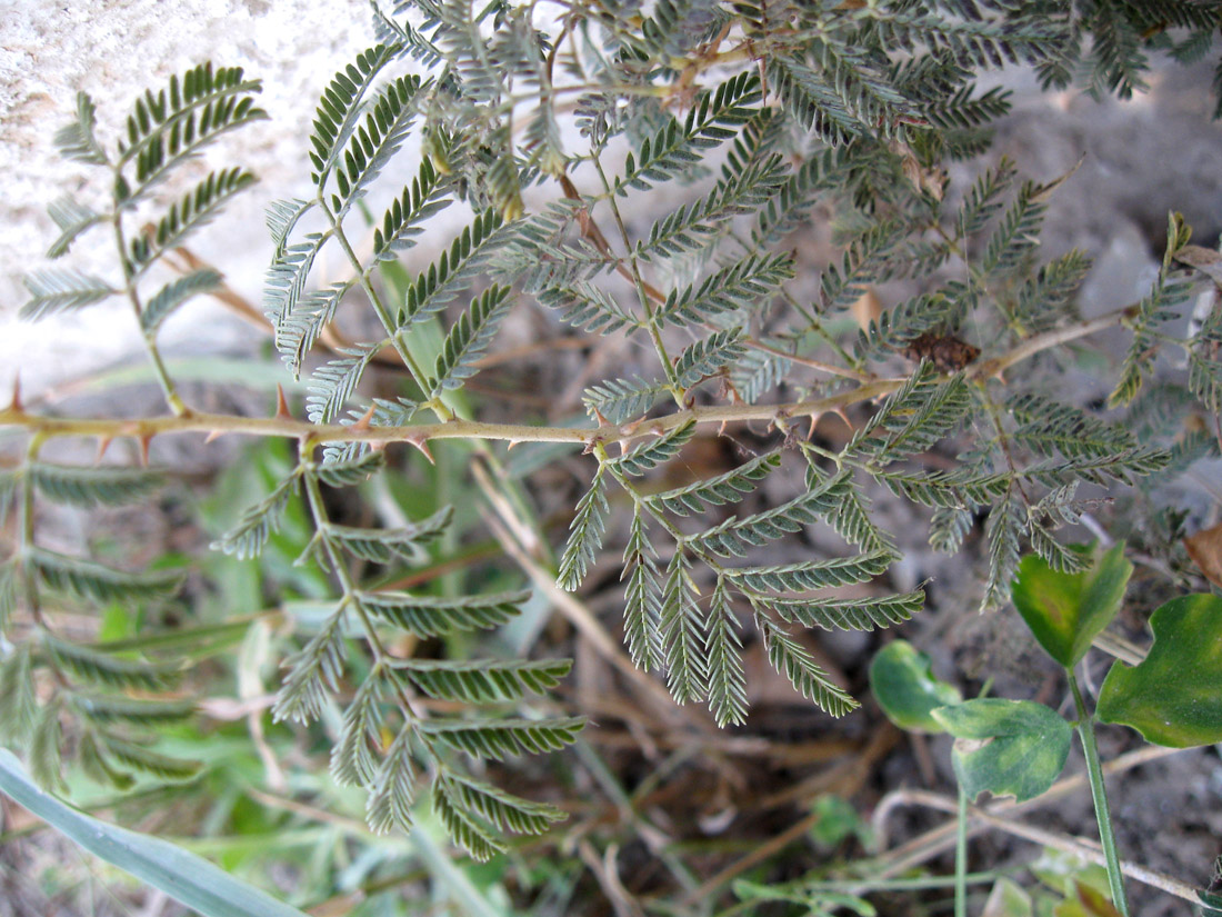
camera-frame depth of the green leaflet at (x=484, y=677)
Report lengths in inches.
roughly 4.3 inches
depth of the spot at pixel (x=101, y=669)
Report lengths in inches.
roughly 4.4 inches
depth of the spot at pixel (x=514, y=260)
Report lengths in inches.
roughly 4.5 inches
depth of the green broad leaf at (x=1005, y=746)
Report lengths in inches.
roughly 5.0 inches
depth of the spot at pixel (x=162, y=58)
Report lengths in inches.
roughly 5.3 inches
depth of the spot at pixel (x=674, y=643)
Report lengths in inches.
roughly 4.3 inches
